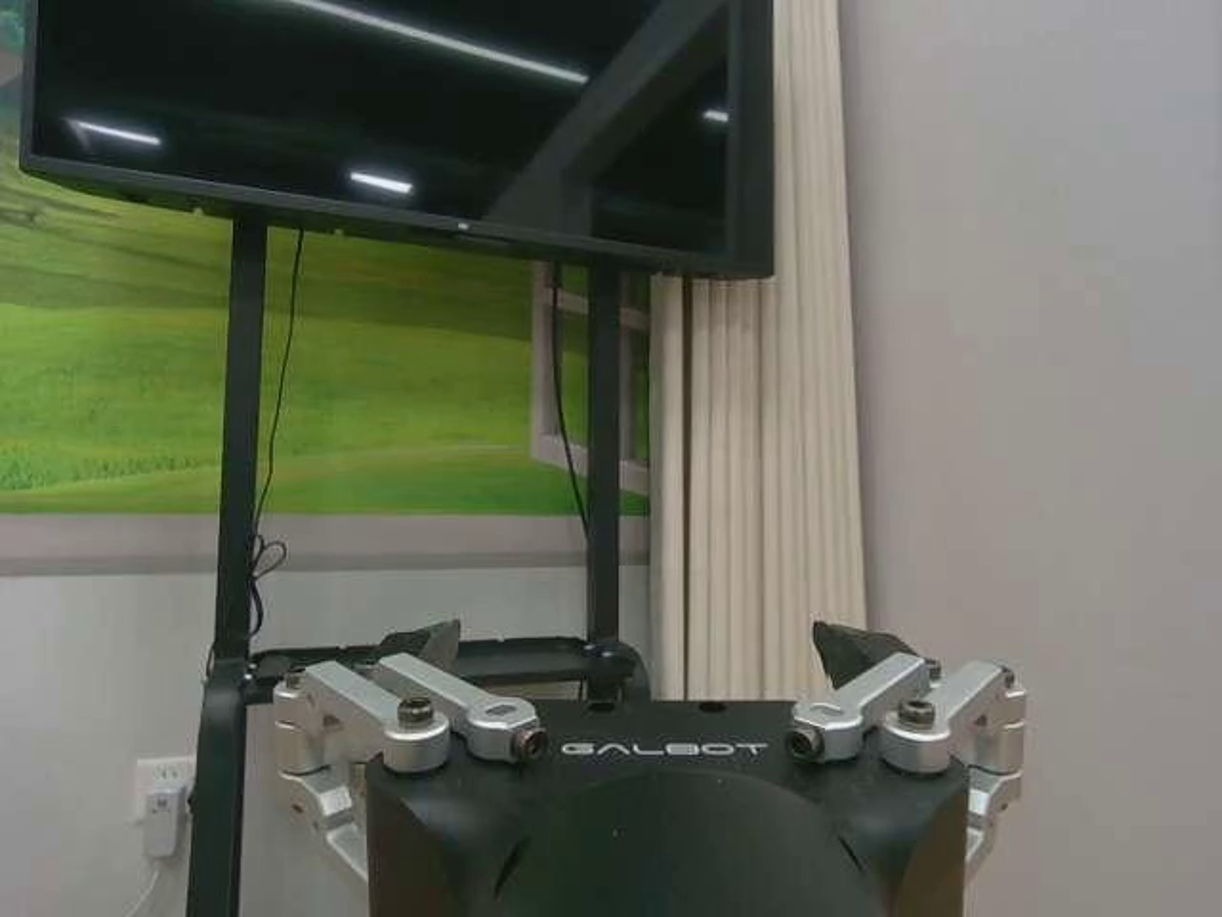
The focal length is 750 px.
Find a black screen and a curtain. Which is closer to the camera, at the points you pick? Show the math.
Black screen: at (384, 115), depth ≈ 94.0 cm
Curtain: at (755, 480), depth ≈ 120.6 cm
Depths: 94.0 < 120.6
Answer: black screen
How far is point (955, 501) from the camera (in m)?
1.119
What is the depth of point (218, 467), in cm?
108.1
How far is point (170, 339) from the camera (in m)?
1.070
